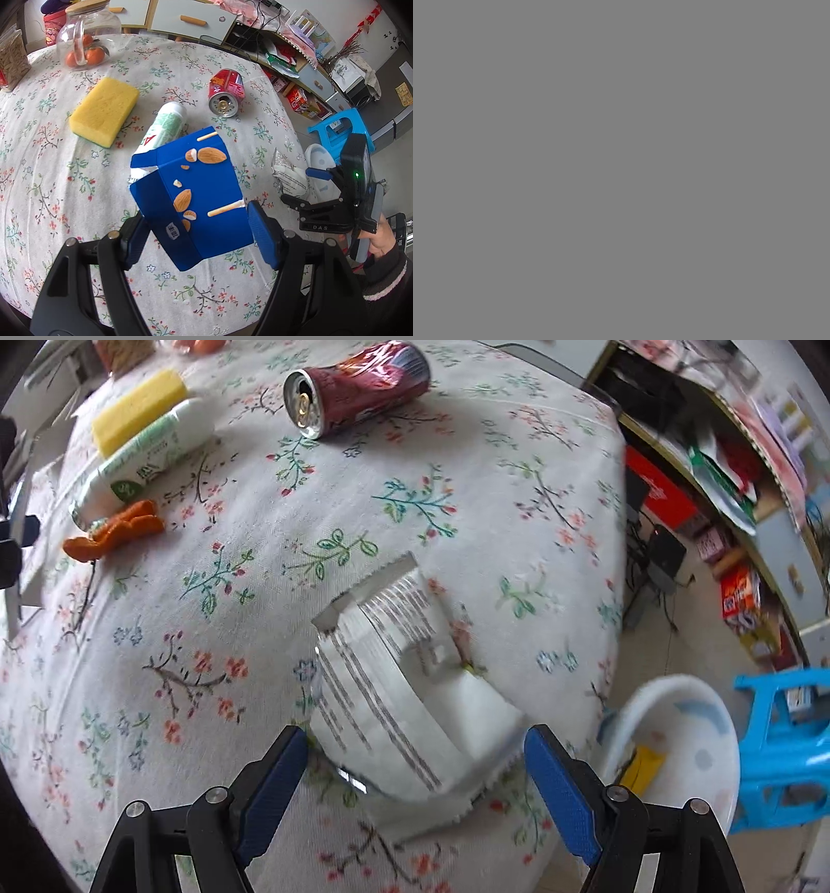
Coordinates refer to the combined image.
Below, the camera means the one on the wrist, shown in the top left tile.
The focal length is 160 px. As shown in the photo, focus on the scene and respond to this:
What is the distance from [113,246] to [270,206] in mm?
216

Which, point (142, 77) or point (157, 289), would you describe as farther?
point (142, 77)

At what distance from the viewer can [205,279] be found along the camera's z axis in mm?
147

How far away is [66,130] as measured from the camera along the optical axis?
0.489 feet

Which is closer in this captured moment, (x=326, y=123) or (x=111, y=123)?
(x=111, y=123)

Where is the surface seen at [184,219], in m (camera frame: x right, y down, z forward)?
(-0.010, 0.037, 0.101)

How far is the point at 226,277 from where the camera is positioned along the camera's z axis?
15.4cm

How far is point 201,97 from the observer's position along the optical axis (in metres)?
0.255

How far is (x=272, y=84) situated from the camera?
102.8cm

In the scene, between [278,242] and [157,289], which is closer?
[278,242]

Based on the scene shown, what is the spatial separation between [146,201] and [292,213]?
0.237 metres

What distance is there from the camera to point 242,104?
0.285m

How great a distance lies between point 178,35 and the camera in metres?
0.579

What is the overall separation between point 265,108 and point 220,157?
275 millimetres

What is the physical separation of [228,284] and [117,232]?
15.7cm

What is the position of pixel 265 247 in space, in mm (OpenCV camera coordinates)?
(35, 46, 73)

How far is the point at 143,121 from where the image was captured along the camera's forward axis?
0.655 feet
